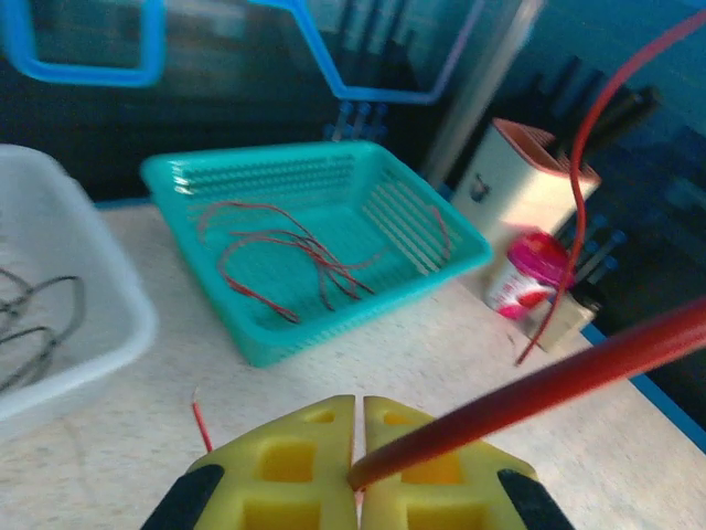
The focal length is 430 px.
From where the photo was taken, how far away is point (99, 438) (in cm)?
34.1

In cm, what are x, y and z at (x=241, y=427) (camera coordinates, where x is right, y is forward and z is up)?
(-10.1, 38.5, -14.7)

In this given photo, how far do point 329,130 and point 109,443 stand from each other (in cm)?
51.2

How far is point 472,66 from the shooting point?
75.0 centimetres

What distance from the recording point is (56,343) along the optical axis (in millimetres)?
375

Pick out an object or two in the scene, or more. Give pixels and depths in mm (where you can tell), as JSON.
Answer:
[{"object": "white basket", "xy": [100, 332], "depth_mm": 346}, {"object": "teal basket", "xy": [277, 343], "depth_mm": 334}, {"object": "red cable", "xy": [530, 391]}]

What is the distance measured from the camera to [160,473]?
1.110ft

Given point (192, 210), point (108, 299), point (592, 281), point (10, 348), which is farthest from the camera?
point (592, 281)

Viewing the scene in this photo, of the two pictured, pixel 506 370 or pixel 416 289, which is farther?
pixel 506 370

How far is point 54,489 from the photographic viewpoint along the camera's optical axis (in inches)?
12.15

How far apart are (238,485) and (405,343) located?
476 millimetres

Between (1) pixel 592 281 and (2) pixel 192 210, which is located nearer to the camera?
(2) pixel 192 210

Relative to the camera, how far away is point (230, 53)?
50.2cm

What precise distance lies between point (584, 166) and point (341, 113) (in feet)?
1.173

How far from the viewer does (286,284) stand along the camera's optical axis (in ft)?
1.720

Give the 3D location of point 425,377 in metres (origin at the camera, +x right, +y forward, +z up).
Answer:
(0.084, 0.497, -0.130)

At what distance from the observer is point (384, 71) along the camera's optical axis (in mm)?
650

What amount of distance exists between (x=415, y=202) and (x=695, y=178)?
1.214 feet
